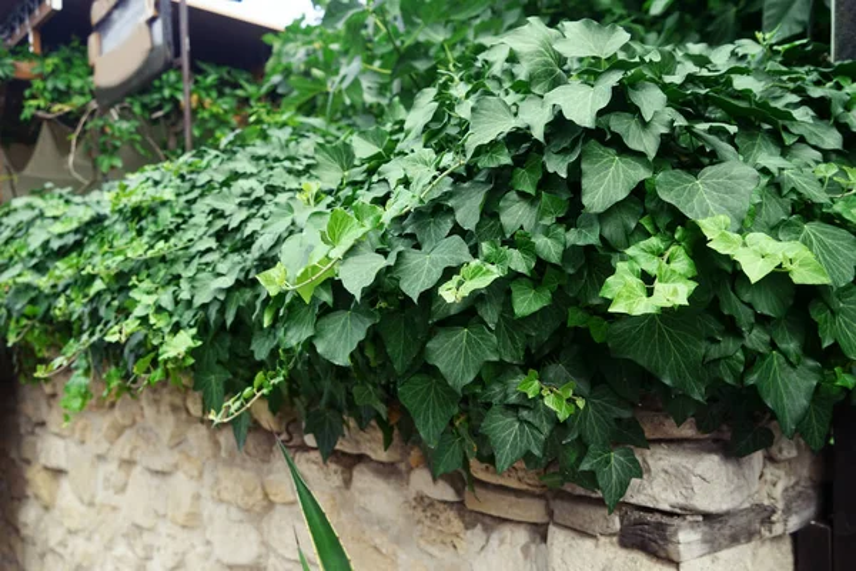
The camera sees the ivy leaf at column 664, row 349 at a depth of 108.7 centimetres.
The scene depth at the weathered stone at column 691, row 531 is 117.8 centimetres.
The segment joining the weathered stone at column 691, row 531 and the spot at column 512, row 396 has a length of 26.7 centimetres.
From where the picture was taken, the spot at column 194, row 351 is about 157.2 centimetres away.
The spot at column 813, row 379 lies at roughly 111.9 centimetres from the camera.
Taking depth into account, the spot at column 682, row 132 and the ivy leaf at column 664, row 349 are 26.2 centimetres apart.
